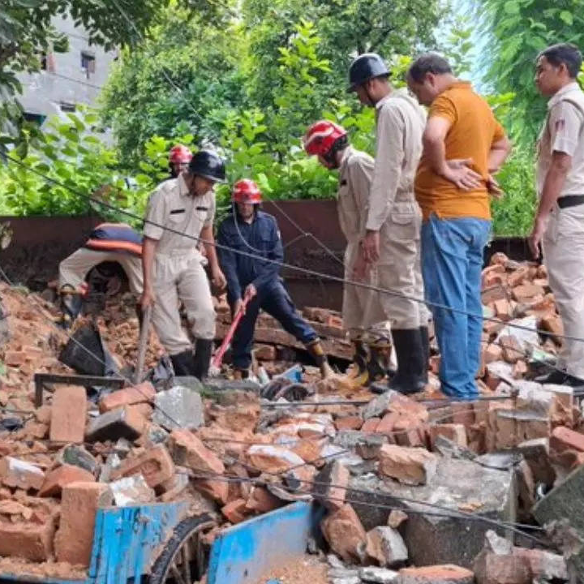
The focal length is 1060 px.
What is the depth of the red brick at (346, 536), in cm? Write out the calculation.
Endpoints: (331, 510), (361, 562)
Physical size ≈ 22.0 cm
Apparent size = √((361 − 331)² + (562 − 510)²) = 60 px
Depth = focal length × physical size ÷ apparent size = 1060 × 22.0 ÷ 60 = 388.7 cm
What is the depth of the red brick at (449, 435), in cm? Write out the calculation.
Endpoints: (429, 432), (467, 436)
Physical size ≈ 16.8 cm
Apparent size = √((467 − 429)² + (436 − 432)²) = 38 px
Depth = focal length × physical size ÷ apparent size = 1060 × 16.8 ÷ 38 = 468.6 cm
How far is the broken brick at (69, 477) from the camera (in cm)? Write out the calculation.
Endpoints: (39, 493), (93, 474)
Physical size ≈ 20.3 cm
Apparent size = √((93 − 39)² + (493 − 474)²) = 57 px
Depth = focal length × physical size ÷ apparent size = 1060 × 20.3 ÷ 57 = 377.5 cm
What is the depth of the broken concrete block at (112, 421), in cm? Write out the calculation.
Endpoints: (88, 425), (148, 423)
Physical size ≈ 24.7 cm
Apparent size = √((148 − 88)² + (425 − 423)²) = 60 px
Depth = focal length × physical size ÷ apparent size = 1060 × 24.7 ÷ 60 = 436.4 cm
